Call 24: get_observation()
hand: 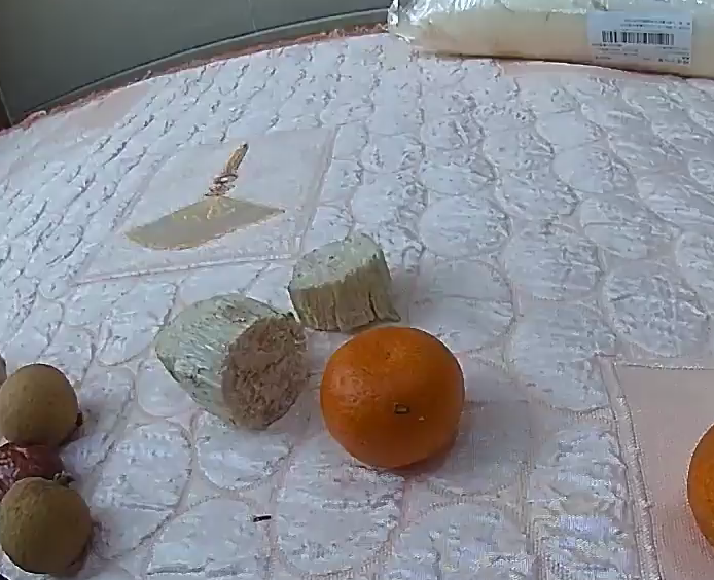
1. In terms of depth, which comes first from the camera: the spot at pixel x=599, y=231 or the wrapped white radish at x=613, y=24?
the spot at pixel x=599, y=231
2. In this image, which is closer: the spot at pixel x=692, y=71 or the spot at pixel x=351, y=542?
the spot at pixel x=351, y=542
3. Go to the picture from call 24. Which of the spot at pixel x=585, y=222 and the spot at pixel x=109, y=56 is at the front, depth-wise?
the spot at pixel x=585, y=222
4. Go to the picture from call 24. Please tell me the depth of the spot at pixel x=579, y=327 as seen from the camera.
16.7 centimetres
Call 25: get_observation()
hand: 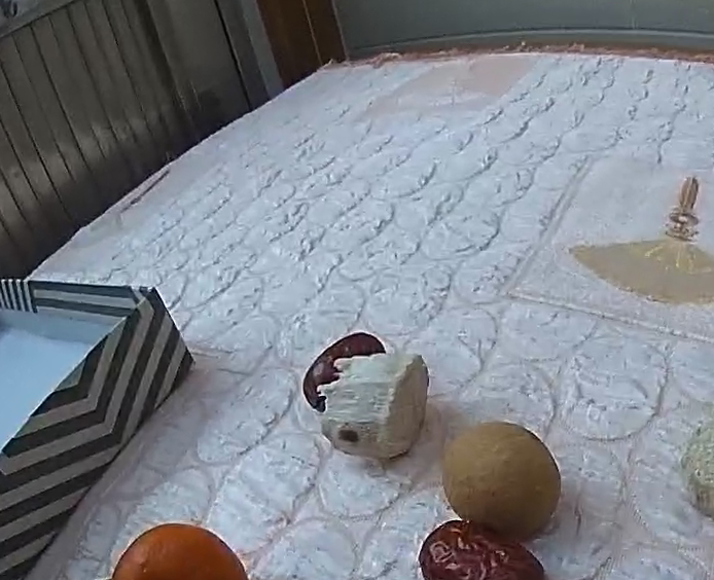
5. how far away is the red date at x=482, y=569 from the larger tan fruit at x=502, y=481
2.0 centimetres
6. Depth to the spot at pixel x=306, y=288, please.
26.2 centimetres
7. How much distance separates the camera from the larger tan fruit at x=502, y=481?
12.8 centimetres
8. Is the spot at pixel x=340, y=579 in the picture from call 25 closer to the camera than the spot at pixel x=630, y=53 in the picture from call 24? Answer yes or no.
yes
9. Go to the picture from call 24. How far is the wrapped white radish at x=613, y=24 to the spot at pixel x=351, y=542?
32.7 centimetres
